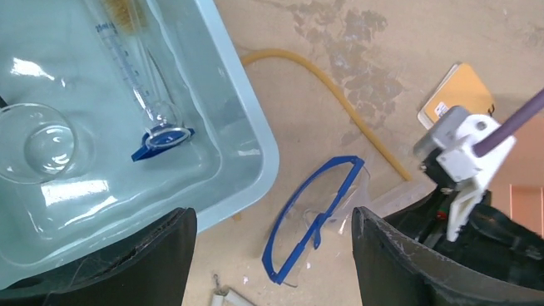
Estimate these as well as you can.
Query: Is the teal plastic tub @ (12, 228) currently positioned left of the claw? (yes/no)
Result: Yes
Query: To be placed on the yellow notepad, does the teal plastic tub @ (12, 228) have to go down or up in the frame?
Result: up
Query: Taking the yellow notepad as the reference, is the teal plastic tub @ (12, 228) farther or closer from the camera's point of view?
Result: closer
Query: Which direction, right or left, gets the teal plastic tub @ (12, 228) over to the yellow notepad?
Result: right
